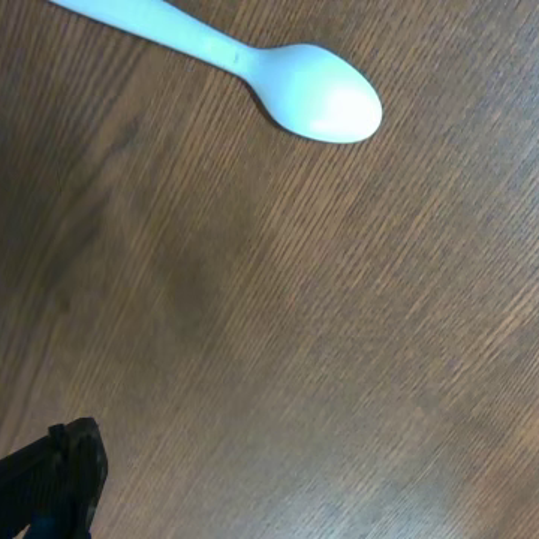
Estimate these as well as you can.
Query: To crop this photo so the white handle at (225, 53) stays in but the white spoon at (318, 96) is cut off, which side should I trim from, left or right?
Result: Right.
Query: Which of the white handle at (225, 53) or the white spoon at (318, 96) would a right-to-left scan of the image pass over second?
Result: The white handle.
